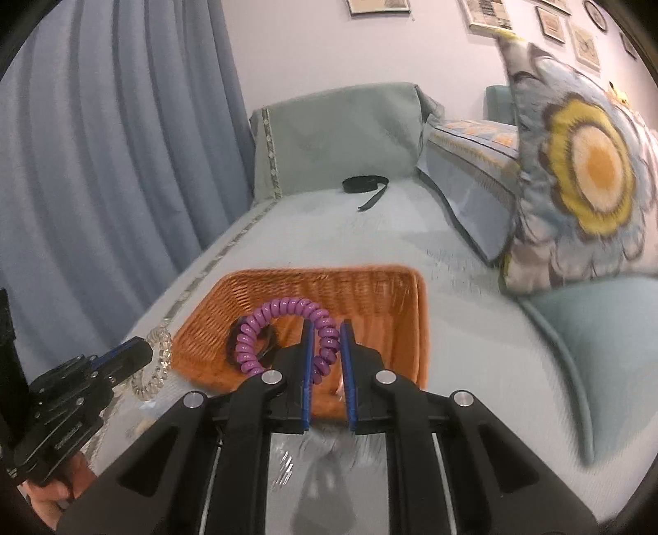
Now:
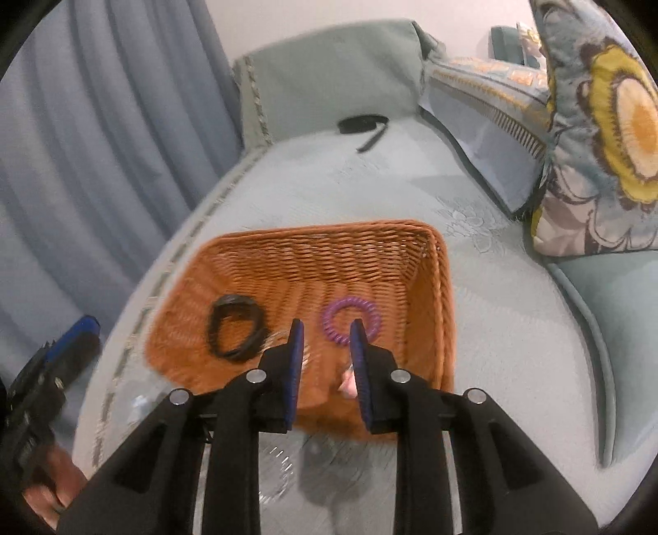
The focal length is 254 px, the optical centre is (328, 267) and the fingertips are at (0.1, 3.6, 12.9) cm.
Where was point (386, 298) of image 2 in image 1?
[377, 329]
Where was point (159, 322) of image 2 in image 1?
[182, 335]
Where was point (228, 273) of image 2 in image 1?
[243, 302]
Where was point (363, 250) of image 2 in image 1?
[359, 290]
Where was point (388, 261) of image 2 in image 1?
[379, 299]
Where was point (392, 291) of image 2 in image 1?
[382, 324]
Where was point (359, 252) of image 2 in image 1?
[356, 291]
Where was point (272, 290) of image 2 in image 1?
[282, 319]
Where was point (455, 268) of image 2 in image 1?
[433, 305]
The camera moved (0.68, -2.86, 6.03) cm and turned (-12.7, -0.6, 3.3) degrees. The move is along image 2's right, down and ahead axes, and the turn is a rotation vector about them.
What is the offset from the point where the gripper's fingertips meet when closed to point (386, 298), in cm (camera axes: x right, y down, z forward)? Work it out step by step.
In image 1: (377, 329)
Lens distortion: small
With the camera's turn undone = (377, 329) rotated by (12.7, 0.6, -3.3) degrees = (380, 269)
Parallax in y = 269 - 298 = -29 px
Pixels from centre = 269 - 267 = 2 px
Depth = (focal length · move down - pixels from centre · move ahead) / parallax = (254 · (-2.86) - 2 · 6.03) / (-29) = (-726.44 - 12.06) / (-29) = -738.5 / (-29) = 25.5 cm
Right of the camera = (x - centre x) · depth / focal length = (386 - 328) · 25.5 / 254 = 5.8 cm
Down from the camera = (y - centre y) · depth / focal length = (298 - 267) · 25.5 / 254 = 3.1 cm
From the fingertips = (right, down, depth) - fingertips = (5.8, 3.1, 25.5) - (0.1, 3.6, 12.9) = (5.7, -0.5, 12.6) cm
Would closing now pinch that exact spot? no
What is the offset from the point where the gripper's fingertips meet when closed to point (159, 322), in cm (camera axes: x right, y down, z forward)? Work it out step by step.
In image 1: (182, 335)
Lens distortion: large, but it has little effect on this depth
With the camera's turn undone = (182, 335) rotated by (12.7, 0.6, -3.3) degrees = (193, 285)
Parallax in y = 285 - 322 = -37 px
Pixels from centre = 285 - 267 = 18 px
Depth = (focal length · move down - pixels from centre · move ahead) / parallax = (254 · (-2.86) - 18 · 6.03) / (-37) = (-726.44 - 108.54) / (-37) = -834.98 / (-37) = 22.6 cm
Right of the camera ≈ -18.3 cm
Down from the camera ≈ 6.0 cm
From the fingertips = (right, down, depth) - fingertips = (-18.3, 6.0, 22.6) - (0.1, 3.6, 12.9) = (-18.4, 2.4, 9.7) cm
Would closing now pinch that exact spot? no
